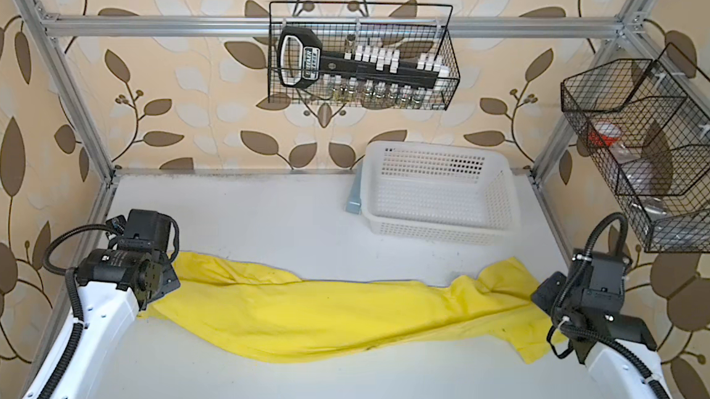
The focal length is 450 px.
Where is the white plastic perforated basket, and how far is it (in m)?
(458, 196), 1.180 m
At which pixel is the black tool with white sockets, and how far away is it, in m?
(302, 63), 0.872 m
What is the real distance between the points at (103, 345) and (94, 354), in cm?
1.9
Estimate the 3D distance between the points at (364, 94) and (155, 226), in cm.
50.2
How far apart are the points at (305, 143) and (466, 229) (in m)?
0.453
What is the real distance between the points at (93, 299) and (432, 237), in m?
0.773
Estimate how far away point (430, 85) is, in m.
0.863
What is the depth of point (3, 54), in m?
0.848
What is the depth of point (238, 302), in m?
0.915
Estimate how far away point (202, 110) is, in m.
1.109
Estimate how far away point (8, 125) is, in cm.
86.4
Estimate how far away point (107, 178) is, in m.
1.256
